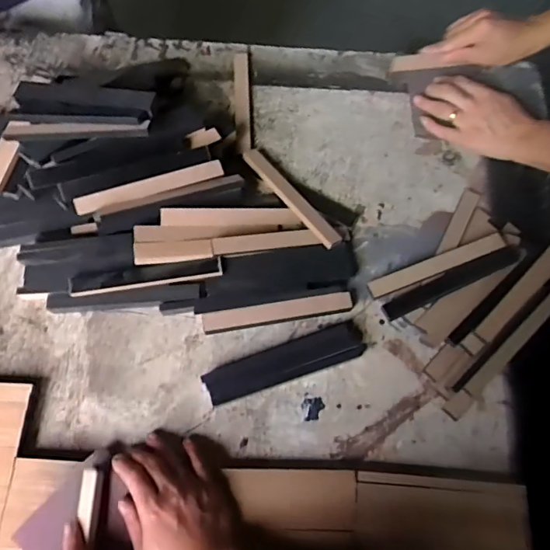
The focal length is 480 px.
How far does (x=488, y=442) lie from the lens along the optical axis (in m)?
0.60

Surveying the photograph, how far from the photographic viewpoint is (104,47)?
70.9cm

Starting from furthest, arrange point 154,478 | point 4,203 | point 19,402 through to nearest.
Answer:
point 4,203 > point 19,402 > point 154,478

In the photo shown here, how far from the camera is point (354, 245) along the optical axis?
1.982ft

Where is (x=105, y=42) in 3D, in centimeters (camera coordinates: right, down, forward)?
(-25.4, -34.8, 71.3)

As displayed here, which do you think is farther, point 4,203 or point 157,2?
point 157,2

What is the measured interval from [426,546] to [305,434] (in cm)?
20.9

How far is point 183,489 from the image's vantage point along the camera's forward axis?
18.14 inches

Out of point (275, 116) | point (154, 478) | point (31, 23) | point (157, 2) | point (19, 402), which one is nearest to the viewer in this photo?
point (154, 478)

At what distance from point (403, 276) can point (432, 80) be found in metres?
0.31

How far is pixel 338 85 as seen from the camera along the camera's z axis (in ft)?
2.27

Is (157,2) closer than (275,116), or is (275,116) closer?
(275,116)

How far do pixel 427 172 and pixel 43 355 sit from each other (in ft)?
1.75

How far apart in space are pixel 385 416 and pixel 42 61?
684 mm

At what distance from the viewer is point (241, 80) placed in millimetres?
684

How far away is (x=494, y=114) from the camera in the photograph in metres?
0.63

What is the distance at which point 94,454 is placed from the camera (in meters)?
0.49

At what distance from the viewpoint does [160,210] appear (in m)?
0.55

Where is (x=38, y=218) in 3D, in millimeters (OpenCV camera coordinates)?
(-292, -69, 587)

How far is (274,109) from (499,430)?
1.677 ft

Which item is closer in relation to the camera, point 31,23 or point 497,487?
point 497,487

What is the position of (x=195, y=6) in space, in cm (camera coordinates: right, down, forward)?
(-32.8, -110.4, 195.7)

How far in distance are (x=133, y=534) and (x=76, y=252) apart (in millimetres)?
308
